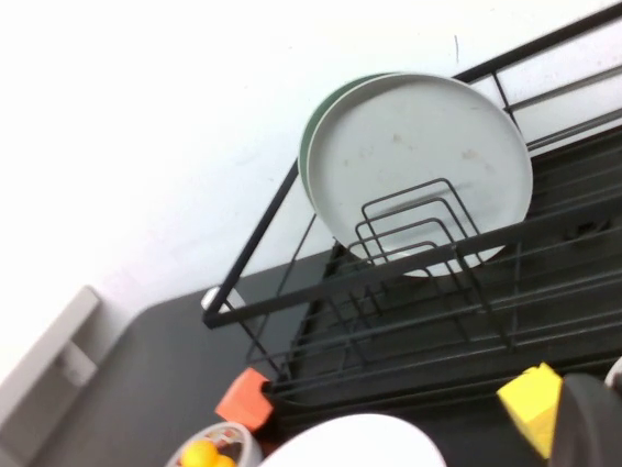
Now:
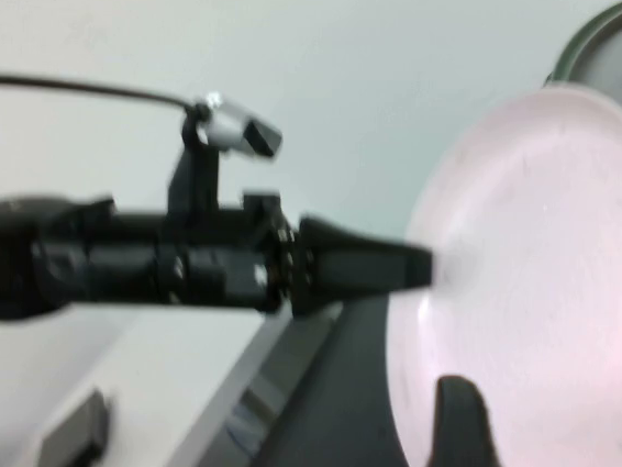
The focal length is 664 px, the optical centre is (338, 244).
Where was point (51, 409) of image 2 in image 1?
out of view
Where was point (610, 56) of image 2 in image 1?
[347, 130]
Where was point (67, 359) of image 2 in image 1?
out of view
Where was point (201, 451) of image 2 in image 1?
out of view
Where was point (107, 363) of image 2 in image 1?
out of view
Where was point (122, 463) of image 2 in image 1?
out of view
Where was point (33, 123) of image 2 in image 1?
out of view
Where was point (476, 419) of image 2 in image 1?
on the gripper
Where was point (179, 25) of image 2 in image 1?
out of view
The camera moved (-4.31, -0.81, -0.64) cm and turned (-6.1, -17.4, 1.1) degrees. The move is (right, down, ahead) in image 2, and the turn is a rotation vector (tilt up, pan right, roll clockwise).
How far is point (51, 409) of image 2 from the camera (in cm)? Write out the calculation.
In image 1: out of view, so can't triangulate
Depth by eye ≈ 127.4 cm
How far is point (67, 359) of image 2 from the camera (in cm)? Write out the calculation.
In image 1: out of view, so can't triangulate
Depth by eye ≈ 125.6 cm
